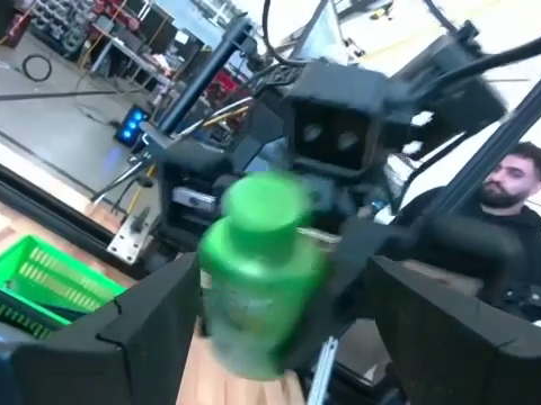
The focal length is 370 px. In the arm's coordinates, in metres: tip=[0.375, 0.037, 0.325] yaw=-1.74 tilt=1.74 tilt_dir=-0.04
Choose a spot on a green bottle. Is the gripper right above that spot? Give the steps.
Green bottle: at (262, 260)
Where the gripper would land: below the picture
Gap right in the picture ≈ -0.006 m
Gap up in the picture ≈ 0.006 m
Picture right, in the arm's axes = (cos(yaw), sin(yaw)) = (cos(-1.74), sin(-1.74)) = (-0.168, -0.986)
Picture up, in the arm's axes = (-sin(yaw), cos(yaw)) = (0.986, -0.168)
Move = gap right * picture right + gap up * picture up = -0.006 * (-0.168, -0.986) + 0.006 * (0.986, -0.168) = (0.007, 0.005) m
Goal = tip + move = (0.375, 0.037) + (0.007, 0.005) = (0.382, 0.042) m
Length of the move = sqrt(0.007^2 + 0.005^2) = 0.009 m
Lined up (within 0.02 m)? 0.009 < 0.02, so yes
